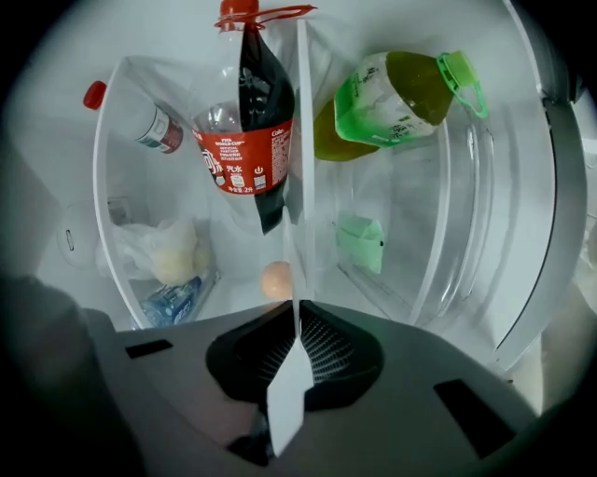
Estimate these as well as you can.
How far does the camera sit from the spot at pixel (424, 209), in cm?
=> 27.6
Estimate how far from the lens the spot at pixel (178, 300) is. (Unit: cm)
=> 19.3
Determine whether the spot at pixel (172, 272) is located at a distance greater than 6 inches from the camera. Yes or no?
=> yes
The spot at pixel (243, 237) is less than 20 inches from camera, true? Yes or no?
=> yes
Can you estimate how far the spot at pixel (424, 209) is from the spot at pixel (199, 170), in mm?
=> 579
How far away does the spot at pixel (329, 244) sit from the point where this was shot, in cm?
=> 41.0
